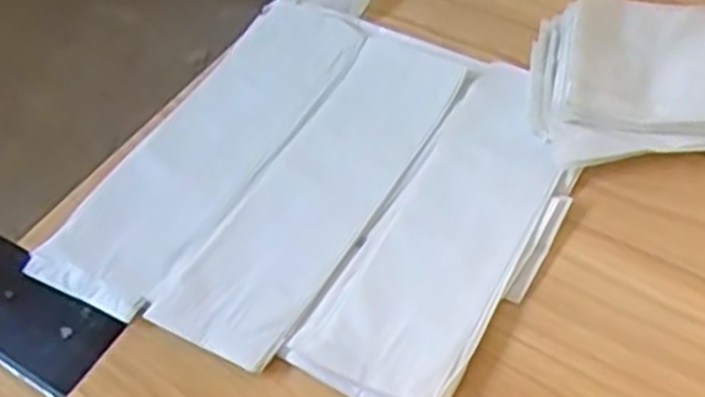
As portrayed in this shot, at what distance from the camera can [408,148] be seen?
55.0 cm

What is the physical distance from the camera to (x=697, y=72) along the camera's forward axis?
1.688 feet

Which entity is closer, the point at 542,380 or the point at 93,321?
the point at 542,380

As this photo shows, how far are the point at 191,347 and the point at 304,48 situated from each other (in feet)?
0.797

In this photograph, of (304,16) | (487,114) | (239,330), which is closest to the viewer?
(239,330)

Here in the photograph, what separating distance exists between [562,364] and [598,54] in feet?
0.661

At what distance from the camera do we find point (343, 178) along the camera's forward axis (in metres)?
0.542

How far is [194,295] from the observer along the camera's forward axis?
51.0 centimetres

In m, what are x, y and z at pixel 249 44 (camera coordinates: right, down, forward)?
(-0.075, -0.114, 0.643)

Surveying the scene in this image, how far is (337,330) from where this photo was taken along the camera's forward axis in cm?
47.6

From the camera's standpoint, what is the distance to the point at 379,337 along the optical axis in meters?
0.466

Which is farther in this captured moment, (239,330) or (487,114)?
(487,114)

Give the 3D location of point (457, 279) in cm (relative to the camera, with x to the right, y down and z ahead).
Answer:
(6.1, 4.7, 47.8)

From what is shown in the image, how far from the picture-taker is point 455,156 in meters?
0.539

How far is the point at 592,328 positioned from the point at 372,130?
20.2 centimetres

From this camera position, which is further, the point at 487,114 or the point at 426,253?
the point at 487,114

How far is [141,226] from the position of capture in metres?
0.549

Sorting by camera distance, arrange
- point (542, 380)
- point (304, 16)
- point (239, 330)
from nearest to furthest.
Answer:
point (542, 380), point (239, 330), point (304, 16)

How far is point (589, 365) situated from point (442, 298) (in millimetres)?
90

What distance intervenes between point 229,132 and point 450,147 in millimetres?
154

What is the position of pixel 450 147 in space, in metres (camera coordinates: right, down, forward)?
(0.064, -0.033, 0.546)

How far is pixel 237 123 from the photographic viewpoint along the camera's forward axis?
1.953 ft

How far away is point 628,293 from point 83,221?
348 mm
